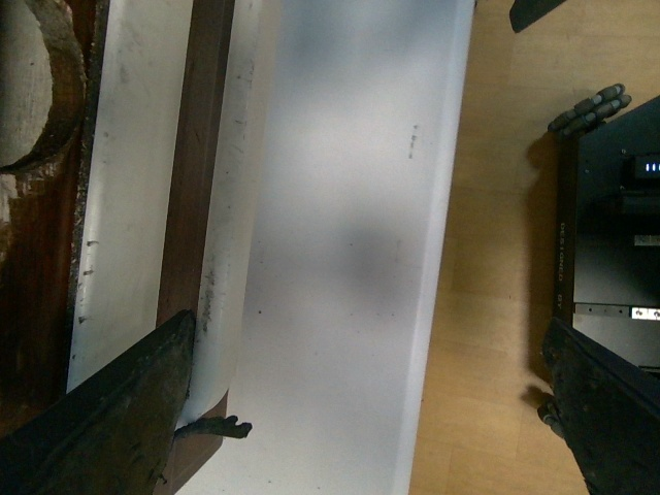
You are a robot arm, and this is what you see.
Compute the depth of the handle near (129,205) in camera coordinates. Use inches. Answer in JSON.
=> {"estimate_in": 3.9}
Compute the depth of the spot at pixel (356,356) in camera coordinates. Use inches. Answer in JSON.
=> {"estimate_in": 11.0}
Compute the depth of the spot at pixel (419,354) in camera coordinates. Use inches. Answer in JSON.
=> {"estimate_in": 10.5}
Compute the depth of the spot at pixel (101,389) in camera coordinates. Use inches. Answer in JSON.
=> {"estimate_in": 2.8}
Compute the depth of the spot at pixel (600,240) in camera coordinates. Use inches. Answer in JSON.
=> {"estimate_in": 31.5}
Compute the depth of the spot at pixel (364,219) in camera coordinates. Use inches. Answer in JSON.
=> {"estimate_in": 10.7}
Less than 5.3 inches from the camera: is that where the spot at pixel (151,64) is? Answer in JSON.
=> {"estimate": true}
